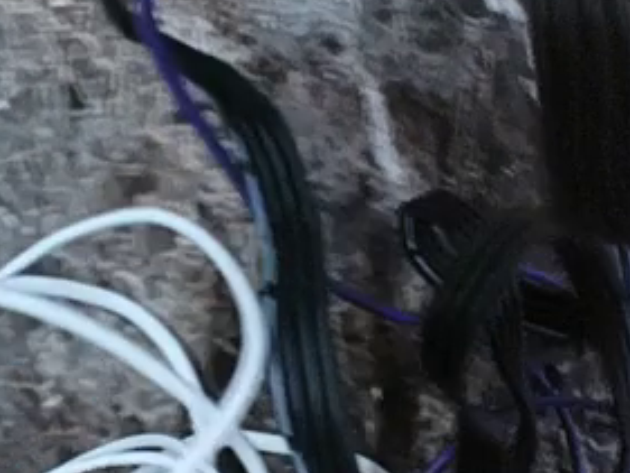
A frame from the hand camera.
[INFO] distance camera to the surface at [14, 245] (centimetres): 11
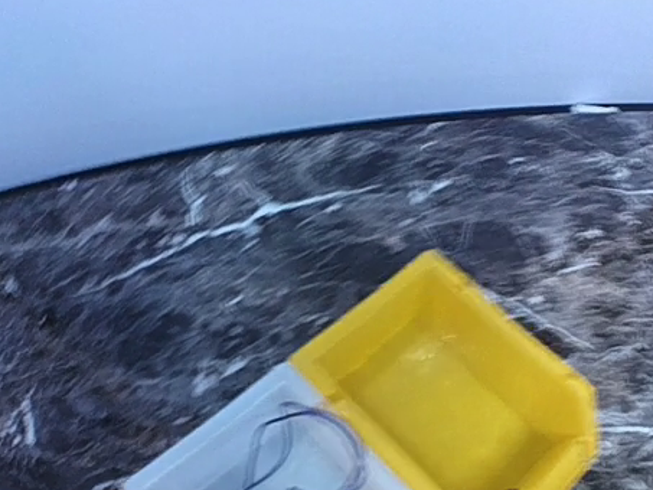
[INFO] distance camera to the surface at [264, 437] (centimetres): 32
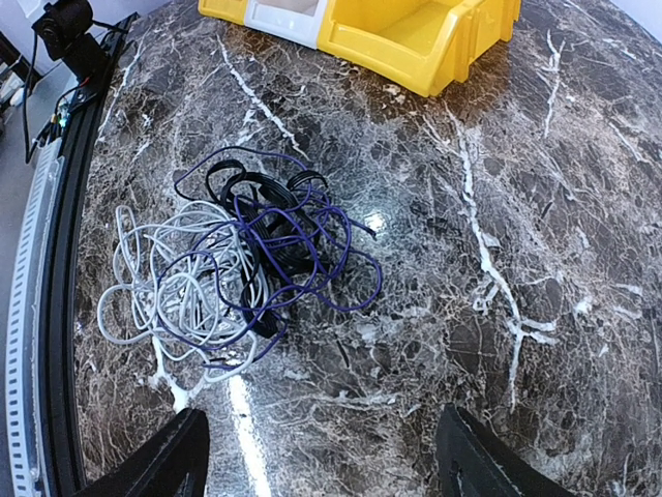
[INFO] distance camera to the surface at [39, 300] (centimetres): 28
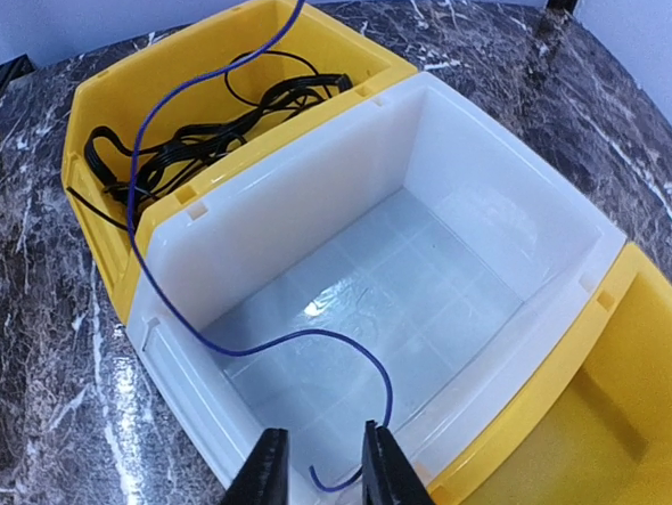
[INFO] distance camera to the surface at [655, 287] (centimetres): 12
